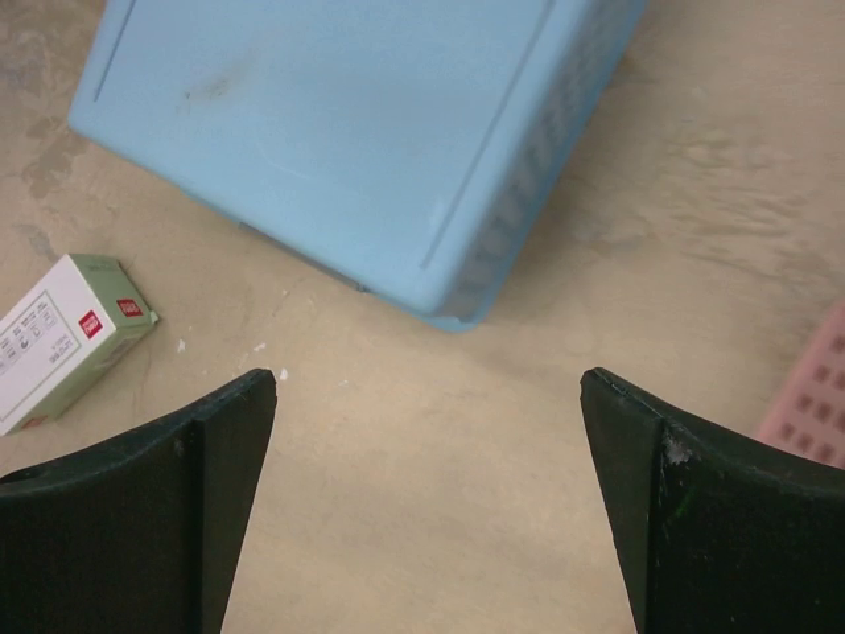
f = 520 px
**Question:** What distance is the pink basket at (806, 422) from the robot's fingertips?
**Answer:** approx. 8.0 inches

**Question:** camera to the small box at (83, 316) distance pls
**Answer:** approx. 11.4 inches

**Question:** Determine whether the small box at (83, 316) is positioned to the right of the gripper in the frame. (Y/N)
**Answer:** N

